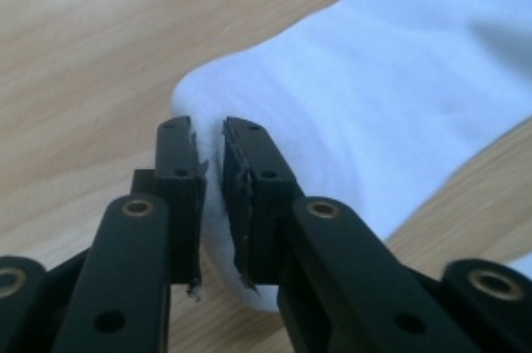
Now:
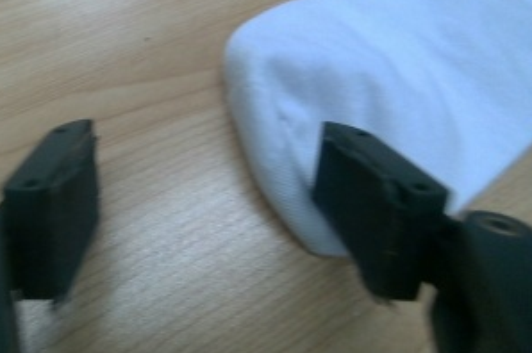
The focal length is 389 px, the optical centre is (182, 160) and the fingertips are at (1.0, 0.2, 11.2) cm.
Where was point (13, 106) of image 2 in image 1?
out of view
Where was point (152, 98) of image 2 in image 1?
[103, 181]
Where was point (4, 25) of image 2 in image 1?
out of view
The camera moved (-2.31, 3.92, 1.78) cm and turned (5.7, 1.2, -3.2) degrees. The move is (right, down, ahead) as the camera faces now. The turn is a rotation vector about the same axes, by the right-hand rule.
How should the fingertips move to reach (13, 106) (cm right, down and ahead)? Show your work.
Same point in image 1: out of view, so can't triangulate
Depth ≈ 11.9 cm
Right of the camera = (x - centre x) * depth / focal length = (13 - 182) * 11.9 / 389 = -5.2 cm
Down from the camera = (y - centre y) * depth / focal length = (106 - 160) * 11.9 / 389 = -1.7 cm
Offset = (right, down, depth) - fingertips = (-5.2, -1.7, 11.9) - (1.0, 0.2, 11.2) = (-6.2, -1.9, 0.7) cm
Would the fingertips close on that exact spot? no
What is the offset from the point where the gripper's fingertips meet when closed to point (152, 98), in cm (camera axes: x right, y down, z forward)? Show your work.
Same point in image 1: (103, 181)
Lens distortion: small
Corrected for the turn = (103, 181) rotated by (-5.7, -1.2, 3.2) degrees = (91, 216)
Disparity in y = 216 - 98 = 118 px
Pixels from centre = 216 - 160 = 56 px
Depth = (focal length * move down - pixels from centre * move ahead) / disparity = (389 * 3.92 - 56 * 1.78) / 118 = (1524.88 - 99.68) / 118 = 1425.2 / 118 = 12.1 cm
Right of the camera = (x - centre x) * depth / focal length = (152 - 182) * 12.1 / 389 = -0.9 cm
Down from the camera = (y - centre y) * depth / focal length = (98 - 160) * 12.1 / 389 = -1.9 cm
Offset = (right, down, depth) - fingertips = (-0.9, -1.9, 12.1) - (1.0, 0.2, 11.2) = (-1.9, -2.1, 0.9) cm
Would the fingertips close on that exact spot? maybe
